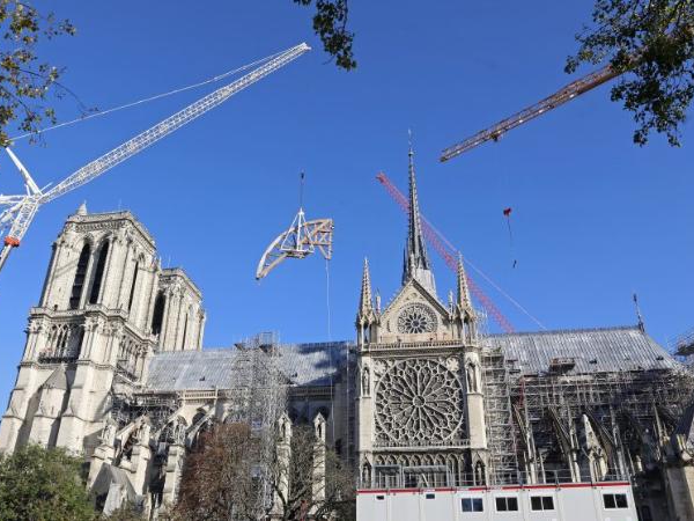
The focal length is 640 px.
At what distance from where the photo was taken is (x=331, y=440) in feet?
168

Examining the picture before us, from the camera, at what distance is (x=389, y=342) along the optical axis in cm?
4920

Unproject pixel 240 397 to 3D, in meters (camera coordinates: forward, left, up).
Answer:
(52.72, 8.90, -11.39)

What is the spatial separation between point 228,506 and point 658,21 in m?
38.4

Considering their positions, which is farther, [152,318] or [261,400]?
[152,318]

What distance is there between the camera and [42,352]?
5882cm

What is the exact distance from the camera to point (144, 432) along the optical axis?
51.9m

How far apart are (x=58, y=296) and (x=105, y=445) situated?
18.4 meters

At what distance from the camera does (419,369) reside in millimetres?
47503

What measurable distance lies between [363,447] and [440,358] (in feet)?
28.8

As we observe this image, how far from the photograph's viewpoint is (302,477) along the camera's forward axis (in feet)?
142

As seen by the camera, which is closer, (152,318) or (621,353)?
(621,353)

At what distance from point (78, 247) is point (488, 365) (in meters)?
43.0

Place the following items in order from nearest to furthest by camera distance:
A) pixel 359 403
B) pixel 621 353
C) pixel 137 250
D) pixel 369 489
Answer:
pixel 369 489, pixel 359 403, pixel 621 353, pixel 137 250

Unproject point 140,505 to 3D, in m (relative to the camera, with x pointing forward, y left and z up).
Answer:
(46.52, 15.21, -18.01)

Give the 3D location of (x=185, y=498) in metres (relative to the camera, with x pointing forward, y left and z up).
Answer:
(44.43, 11.33, -16.68)

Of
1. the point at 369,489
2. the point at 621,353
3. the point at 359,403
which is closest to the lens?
the point at 369,489

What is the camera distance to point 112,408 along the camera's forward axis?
57.9m

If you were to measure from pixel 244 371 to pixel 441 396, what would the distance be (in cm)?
1784

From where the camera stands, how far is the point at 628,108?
14.1 m

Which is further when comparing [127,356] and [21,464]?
[127,356]

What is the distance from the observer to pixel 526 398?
1990 inches

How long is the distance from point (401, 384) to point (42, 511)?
81.7 feet
